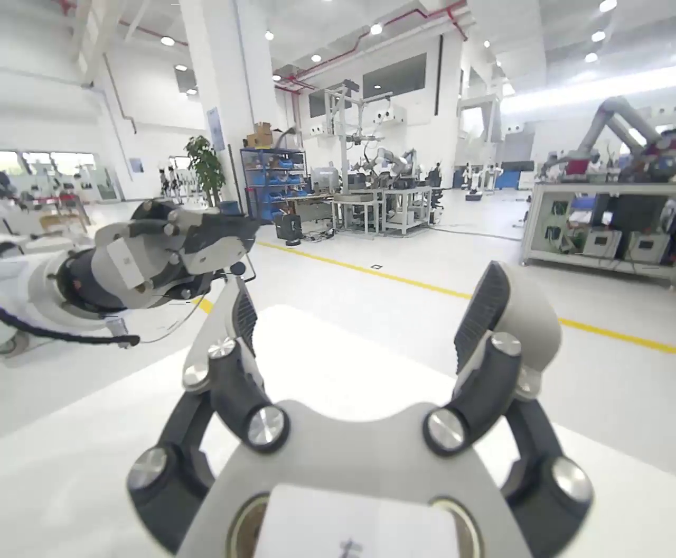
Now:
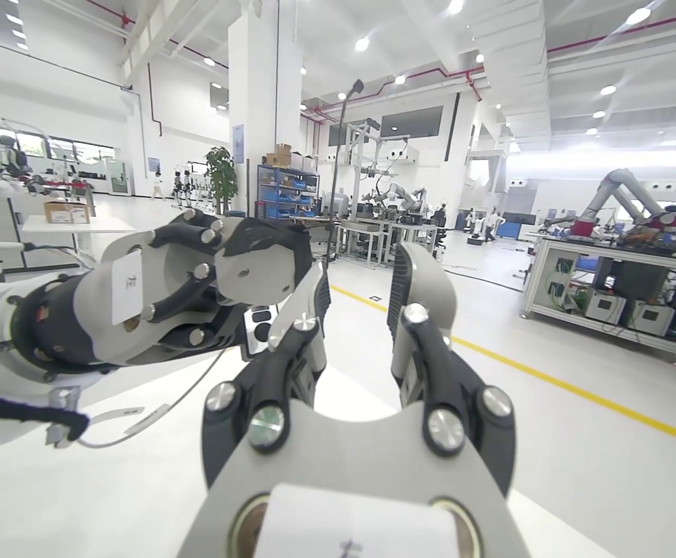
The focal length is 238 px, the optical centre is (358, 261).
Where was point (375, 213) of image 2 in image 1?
[367, 183]
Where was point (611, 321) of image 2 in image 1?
[607, 255]
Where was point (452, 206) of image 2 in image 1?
[447, 164]
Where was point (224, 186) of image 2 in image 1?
[211, 177]
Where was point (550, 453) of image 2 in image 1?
[547, 380]
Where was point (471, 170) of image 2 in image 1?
[464, 122]
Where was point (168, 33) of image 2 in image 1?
[115, 14]
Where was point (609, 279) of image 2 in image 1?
[606, 215]
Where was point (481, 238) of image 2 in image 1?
[480, 192]
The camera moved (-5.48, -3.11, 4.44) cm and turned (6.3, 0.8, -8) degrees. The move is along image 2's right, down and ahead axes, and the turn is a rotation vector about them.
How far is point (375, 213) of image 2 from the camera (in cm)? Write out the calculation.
Match in image 1: (367, 183)
Lens distortion: small
Corrected for the turn = (367, 183) rotated by (-6.3, -0.8, 8) degrees = (372, 213)
Disparity in x = 372 - 375 = -3 px, too small to triangulate
Estimated depth ≈ 450.2 cm
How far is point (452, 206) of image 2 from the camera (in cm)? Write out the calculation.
Match in image 1: (447, 164)
Lens distortion: small
Corrected for the turn = (447, 164) rotated by (-6.3, -0.8, 8) degrees = (451, 206)
Disparity in x = 451 - 452 = -1 px, too small to triangulate
Estimated depth ≈ 630.6 cm
